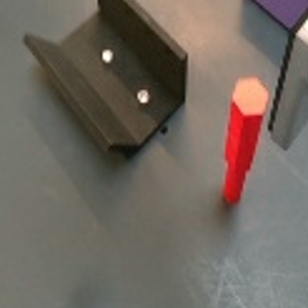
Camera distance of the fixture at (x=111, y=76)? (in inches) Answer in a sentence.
Measured from the camera, the fixture at (x=111, y=76) is 14 inches away.
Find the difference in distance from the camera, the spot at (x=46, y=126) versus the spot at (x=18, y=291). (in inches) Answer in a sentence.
Subtracting the depth of the spot at (x=18, y=291) from that of the spot at (x=46, y=126) gives 2 inches.
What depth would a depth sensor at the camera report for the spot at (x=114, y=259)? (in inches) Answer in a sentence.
In this image, the depth of the spot at (x=114, y=259) is roughly 12 inches.
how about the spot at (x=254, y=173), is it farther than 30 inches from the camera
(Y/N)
N
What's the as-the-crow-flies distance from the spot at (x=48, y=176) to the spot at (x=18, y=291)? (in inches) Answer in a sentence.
The spot at (x=18, y=291) lies at a distance from the spot at (x=48, y=176) of about 3 inches.
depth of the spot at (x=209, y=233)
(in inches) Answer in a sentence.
The photo places the spot at (x=209, y=233) at a depth of 12 inches.
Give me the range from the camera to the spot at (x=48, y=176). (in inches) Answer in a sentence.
The camera's distance to the spot at (x=48, y=176) comes out to 13 inches.
